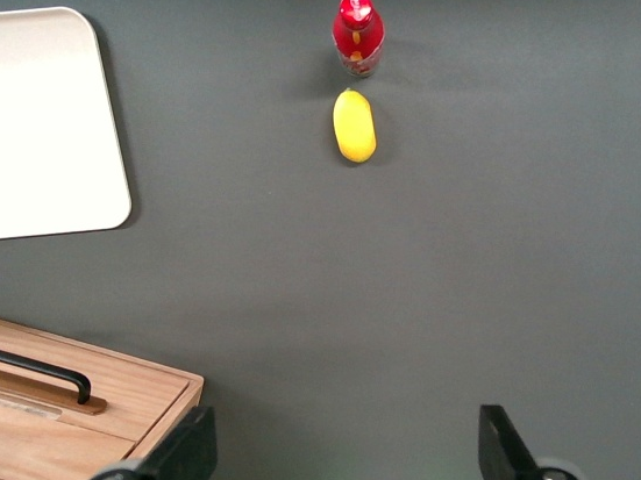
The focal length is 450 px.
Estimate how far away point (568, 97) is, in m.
0.566
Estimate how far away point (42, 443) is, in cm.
45.3
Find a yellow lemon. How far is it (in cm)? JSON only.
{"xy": [355, 124], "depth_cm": 53.2}
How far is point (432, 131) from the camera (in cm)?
57.3
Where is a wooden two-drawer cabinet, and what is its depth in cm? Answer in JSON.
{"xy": [75, 412], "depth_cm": 50.3}
